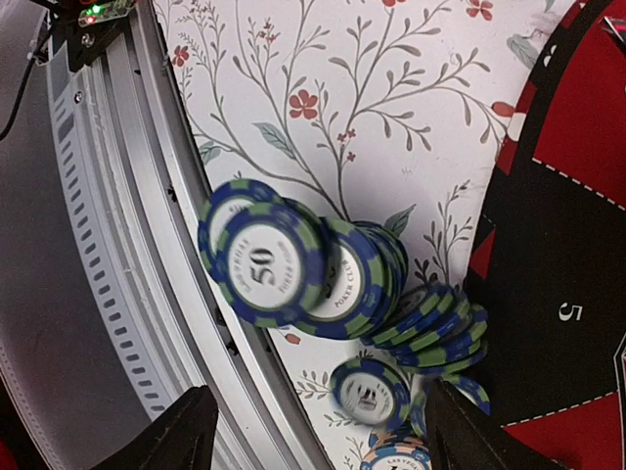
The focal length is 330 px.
Q1. The dark green poker chips located at (264, 262) sideways from the fingers: how far?
A1. From here, 1.6 cm left.

Q2. The aluminium rail located at (117, 245) sideways from the fingers: how far?
A2. From here, 13.6 cm left.

Q3. Tool tip moves 21 cm along its heading. Still short of the aluminium rail located at (117, 245) afterwards?
A3. No

Q4. in gripper frame, up/down to the dark green poker chips located at (264, 262)?
A4. Around 3.6 cm up, I think.

Q5. Tell me whether the jaws would still fall short of the dark green poker chips located at (264, 262) once pushed 4 cm along their axis.
A5. No

